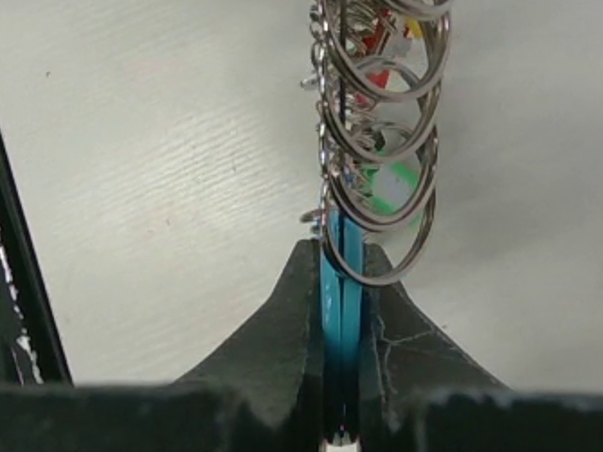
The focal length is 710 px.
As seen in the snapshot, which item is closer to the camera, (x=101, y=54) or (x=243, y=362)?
(x=243, y=362)

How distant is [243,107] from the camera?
1.091 feet

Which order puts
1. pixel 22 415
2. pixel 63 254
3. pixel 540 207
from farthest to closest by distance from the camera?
pixel 63 254
pixel 540 207
pixel 22 415

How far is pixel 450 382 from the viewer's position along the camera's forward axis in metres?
0.079

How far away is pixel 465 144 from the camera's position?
308mm

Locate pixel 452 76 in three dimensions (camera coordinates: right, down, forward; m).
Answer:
(0.069, -0.068, 0.311)

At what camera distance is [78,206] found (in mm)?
348

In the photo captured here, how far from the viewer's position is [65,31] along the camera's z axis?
0.357m

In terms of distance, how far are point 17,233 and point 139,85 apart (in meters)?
0.094

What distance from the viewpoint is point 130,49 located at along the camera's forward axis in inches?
13.70

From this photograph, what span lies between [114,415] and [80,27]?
13.90 inches

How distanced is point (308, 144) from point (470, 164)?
74 millimetres

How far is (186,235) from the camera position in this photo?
0.334 m

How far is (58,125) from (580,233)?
252 mm

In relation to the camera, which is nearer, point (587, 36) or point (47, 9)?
point (587, 36)

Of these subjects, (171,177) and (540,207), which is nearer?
(540,207)

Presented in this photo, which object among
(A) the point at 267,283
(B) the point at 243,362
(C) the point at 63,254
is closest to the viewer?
(B) the point at 243,362

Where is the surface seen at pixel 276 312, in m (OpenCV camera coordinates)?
(-0.004, 0.013, 0.105)

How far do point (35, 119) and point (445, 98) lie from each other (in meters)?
0.203

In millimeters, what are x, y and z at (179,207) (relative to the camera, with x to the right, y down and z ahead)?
(-57, -9, 336)

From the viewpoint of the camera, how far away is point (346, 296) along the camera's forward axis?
0.357ft

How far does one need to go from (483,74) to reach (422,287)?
0.099 metres

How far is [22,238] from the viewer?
35.3cm
